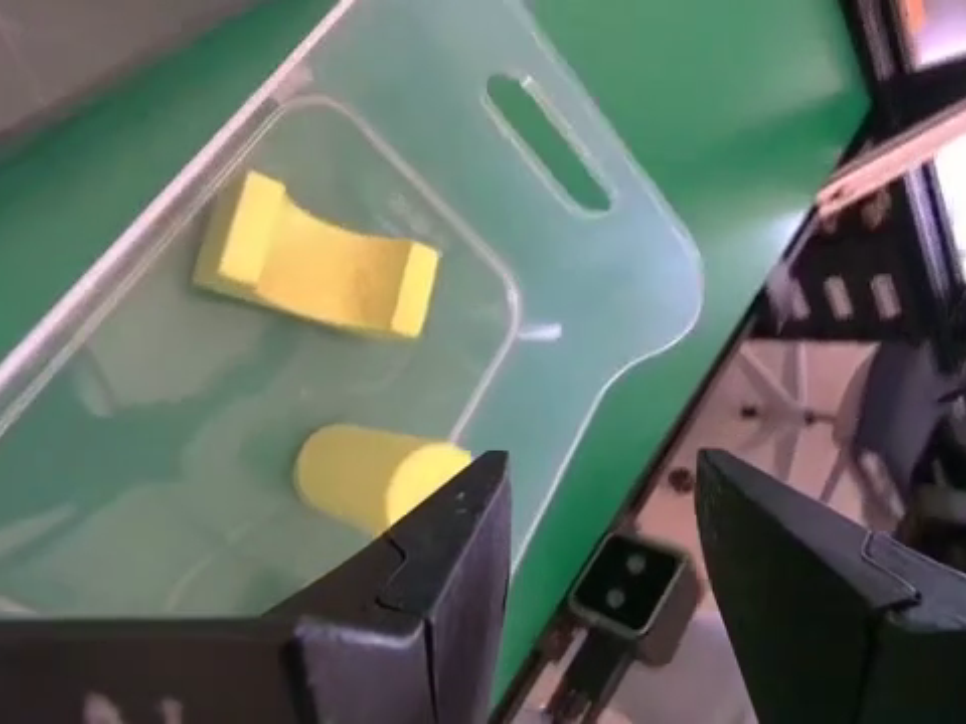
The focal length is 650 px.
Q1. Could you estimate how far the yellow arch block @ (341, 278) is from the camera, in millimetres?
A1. 201

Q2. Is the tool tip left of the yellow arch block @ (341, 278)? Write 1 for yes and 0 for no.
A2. 0

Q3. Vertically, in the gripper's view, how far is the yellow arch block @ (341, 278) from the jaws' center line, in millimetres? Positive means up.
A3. 13

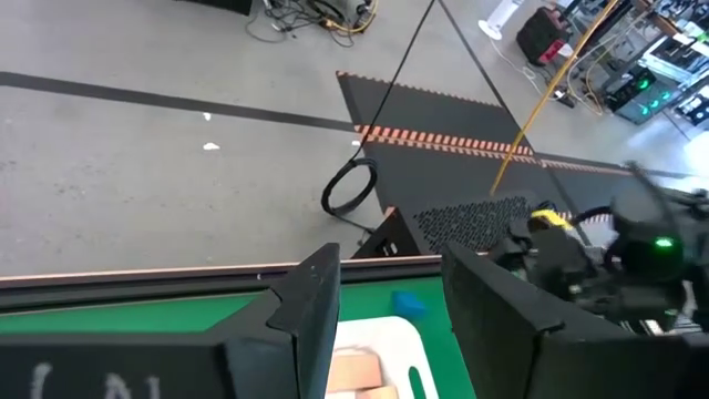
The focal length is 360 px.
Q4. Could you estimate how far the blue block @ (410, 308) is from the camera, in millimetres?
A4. 415

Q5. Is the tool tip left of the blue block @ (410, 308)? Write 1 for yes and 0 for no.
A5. 1

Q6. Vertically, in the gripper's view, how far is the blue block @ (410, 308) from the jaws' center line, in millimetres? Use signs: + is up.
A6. -201

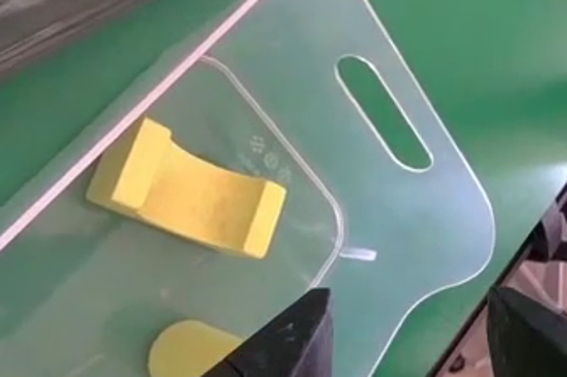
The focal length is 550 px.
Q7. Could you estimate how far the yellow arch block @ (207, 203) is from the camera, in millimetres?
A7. 206

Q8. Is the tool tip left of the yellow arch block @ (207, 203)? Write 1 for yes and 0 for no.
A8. 0

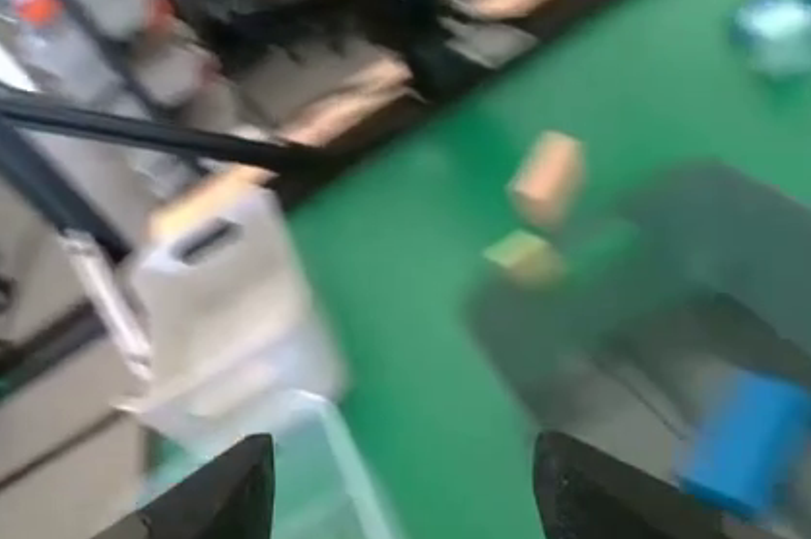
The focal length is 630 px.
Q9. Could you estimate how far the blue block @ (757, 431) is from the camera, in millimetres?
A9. 261

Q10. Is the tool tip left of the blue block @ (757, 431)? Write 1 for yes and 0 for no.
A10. 1

